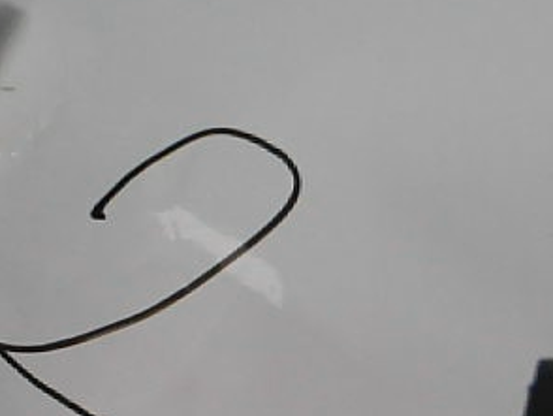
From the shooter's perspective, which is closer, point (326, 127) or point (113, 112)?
point (326, 127)

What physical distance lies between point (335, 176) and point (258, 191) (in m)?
0.024

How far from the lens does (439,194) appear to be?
247 millimetres

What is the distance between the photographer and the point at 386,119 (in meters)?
0.258

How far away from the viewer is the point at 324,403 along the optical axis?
247 mm

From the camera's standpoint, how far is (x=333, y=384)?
0.247 meters

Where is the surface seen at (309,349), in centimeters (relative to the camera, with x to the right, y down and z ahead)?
(0.9, 3.8, 25.3)

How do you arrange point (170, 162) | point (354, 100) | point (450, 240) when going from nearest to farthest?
point (450, 240)
point (354, 100)
point (170, 162)

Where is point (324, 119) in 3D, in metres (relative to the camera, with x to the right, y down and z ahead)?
(0.014, -0.026, 0.267)

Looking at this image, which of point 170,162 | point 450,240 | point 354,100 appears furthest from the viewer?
point 170,162

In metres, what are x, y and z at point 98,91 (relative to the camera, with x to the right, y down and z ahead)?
(-0.060, -0.039, 0.307)

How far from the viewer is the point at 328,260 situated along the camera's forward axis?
0.840 feet

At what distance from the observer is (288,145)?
0.887 feet

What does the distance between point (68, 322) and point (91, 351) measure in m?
0.013

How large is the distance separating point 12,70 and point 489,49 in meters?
0.171

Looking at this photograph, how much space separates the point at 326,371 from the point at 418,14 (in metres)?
0.103

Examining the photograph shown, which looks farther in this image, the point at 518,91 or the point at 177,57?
the point at 177,57

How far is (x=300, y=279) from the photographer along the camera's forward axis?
0.259 meters

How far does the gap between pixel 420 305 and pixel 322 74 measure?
74mm

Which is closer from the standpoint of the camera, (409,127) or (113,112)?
(409,127)

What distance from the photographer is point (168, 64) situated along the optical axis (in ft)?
0.974

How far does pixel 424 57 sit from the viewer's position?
0.844 ft
